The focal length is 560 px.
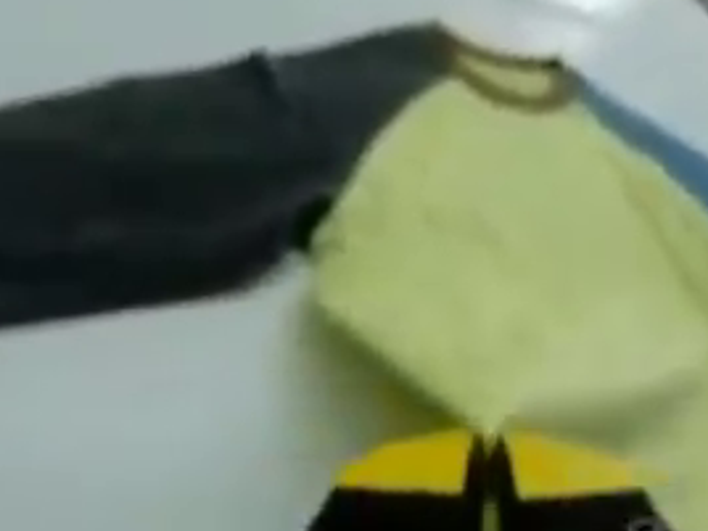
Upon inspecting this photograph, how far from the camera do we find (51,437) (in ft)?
0.547

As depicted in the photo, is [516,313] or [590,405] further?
[516,313]

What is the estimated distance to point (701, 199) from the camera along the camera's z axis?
1.257 ft

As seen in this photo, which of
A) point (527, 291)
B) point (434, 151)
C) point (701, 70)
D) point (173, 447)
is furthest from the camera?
point (701, 70)

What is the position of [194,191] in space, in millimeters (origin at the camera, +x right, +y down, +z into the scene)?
(-72, -31, 242)

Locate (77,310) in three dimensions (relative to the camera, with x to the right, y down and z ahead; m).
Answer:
(-0.105, 0.019, 0.195)

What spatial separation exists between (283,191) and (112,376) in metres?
0.116

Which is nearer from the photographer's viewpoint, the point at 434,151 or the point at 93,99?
the point at 93,99

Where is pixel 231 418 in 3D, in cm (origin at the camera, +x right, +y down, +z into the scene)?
(-4.5, 5.4, 19.3)

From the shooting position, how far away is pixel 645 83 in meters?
0.495

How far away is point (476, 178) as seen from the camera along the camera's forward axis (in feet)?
0.995

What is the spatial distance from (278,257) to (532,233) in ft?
0.445

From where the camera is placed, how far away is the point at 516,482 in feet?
0.304

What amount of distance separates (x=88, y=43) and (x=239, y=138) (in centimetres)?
11.3

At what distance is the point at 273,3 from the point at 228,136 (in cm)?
14.3

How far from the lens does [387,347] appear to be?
22.2 centimetres

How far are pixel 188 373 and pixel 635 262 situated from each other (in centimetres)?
24.7

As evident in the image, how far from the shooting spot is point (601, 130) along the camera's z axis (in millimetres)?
385

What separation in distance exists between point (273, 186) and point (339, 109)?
73 mm

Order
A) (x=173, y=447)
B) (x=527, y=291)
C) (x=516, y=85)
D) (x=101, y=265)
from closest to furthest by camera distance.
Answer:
(x=173, y=447) < (x=101, y=265) < (x=527, y=291) < (x=516, y=85)

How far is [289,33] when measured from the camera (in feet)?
1.118

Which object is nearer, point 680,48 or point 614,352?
point 614,352

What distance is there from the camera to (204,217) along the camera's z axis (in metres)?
0.236
